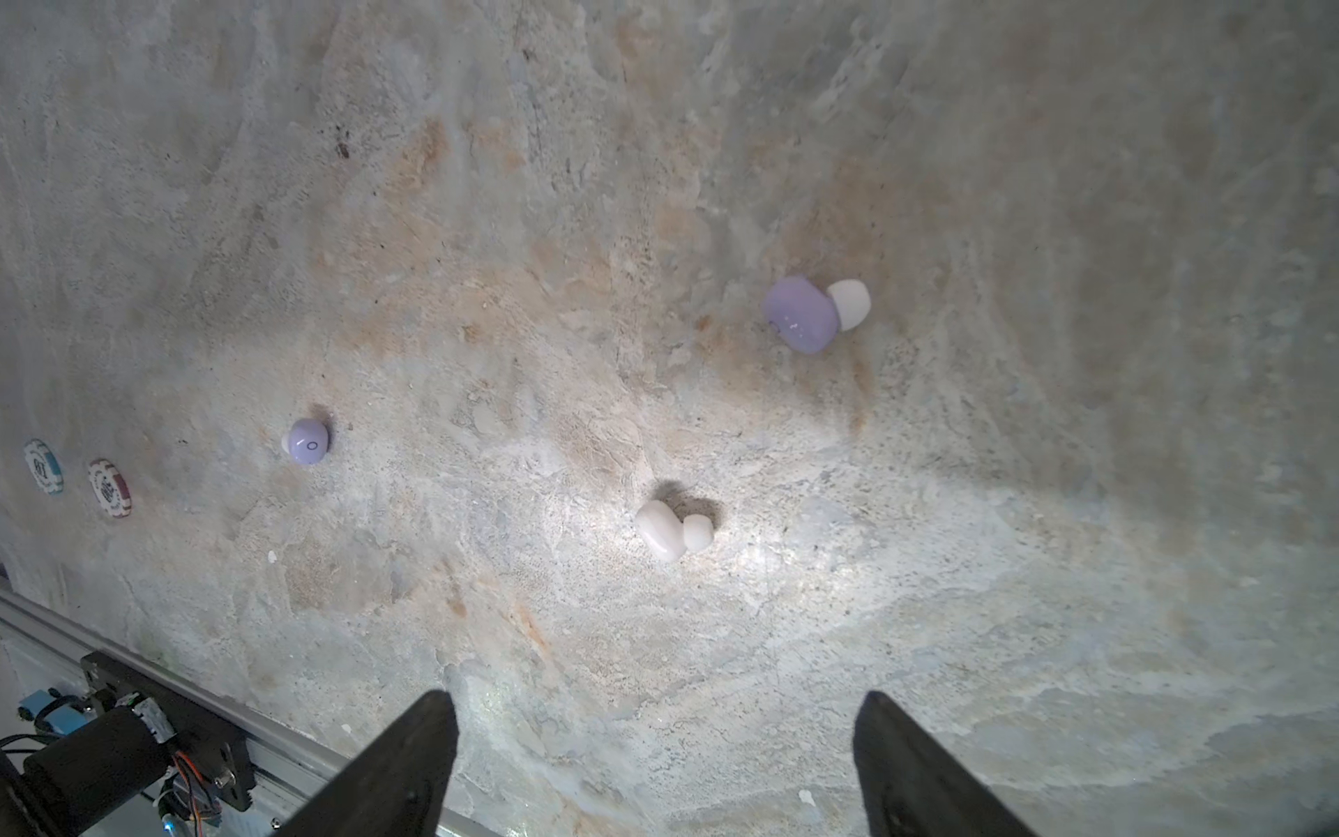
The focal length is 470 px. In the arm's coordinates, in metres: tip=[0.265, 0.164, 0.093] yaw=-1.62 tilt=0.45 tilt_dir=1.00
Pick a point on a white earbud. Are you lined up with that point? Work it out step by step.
White earbud: at (670, 531)
Where the gripper would land: (728, 546)
Error right in the picture ≈ -0.017 m
Error up in the picture ≈ 0.007 m
Picture right, in the arm's axes = (cos(yaw), sin(yaw)) = (cos(-1.62), sin(-1.62)) = (-0.049, -0.999)
Picture up, in the arm's axes = (-sin(yaw), cos(yaw)) = (0.999, -0.049)
Move = error right · picture right + error up · picture up = -0.017 · (-0.049, -0.999) + 0.007 · (0.999, -0.049) = (0.008, 0.017) m
Goal = tip + move = (0.265, 0.164) + (0.008, 0.017) = (0.273, 0.181) m
Length of the move = √(0.008² + 0.017²) = 0.019 m
Lined up (within 0.02 m)? 0.019 < 0.02, so yes
